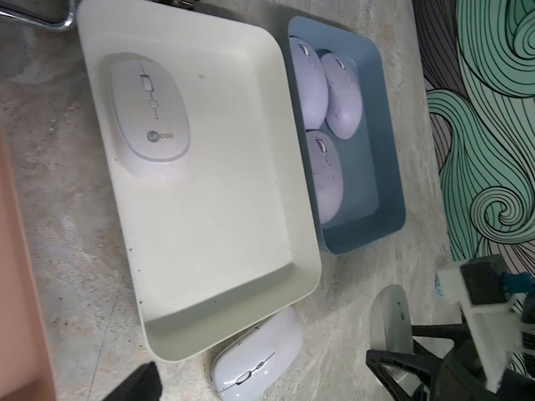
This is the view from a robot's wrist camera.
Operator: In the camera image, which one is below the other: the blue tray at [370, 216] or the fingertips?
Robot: the fingertips
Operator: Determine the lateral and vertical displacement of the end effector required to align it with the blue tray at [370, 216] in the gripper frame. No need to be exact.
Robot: right: 11cm and down: 14cm
